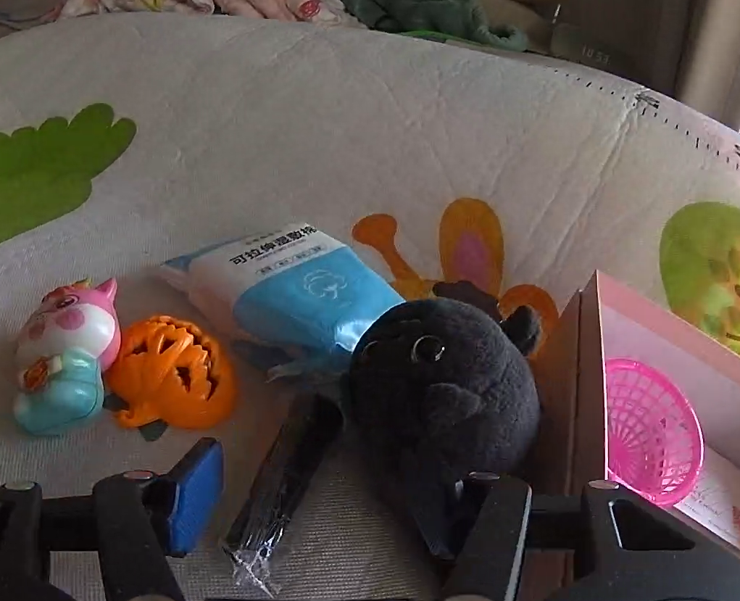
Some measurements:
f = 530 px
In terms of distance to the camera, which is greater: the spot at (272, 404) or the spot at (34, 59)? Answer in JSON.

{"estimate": "spot at (34, 59)"}

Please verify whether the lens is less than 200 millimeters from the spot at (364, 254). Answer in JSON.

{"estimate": false}

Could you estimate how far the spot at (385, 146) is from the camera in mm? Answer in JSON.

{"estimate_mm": 355}

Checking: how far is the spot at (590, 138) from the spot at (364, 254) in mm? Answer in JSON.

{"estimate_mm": 182}

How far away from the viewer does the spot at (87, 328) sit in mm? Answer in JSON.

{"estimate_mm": 184}

